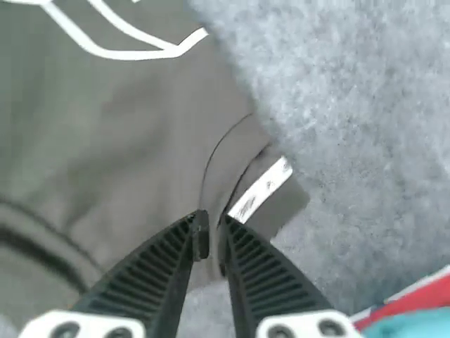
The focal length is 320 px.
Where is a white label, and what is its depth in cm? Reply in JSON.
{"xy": [260, 186], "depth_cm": 19.1}
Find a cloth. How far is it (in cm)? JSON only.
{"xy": [120, 141], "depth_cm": 18.7}
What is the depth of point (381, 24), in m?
0.20
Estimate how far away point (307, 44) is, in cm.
19.2
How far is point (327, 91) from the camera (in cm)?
19.9
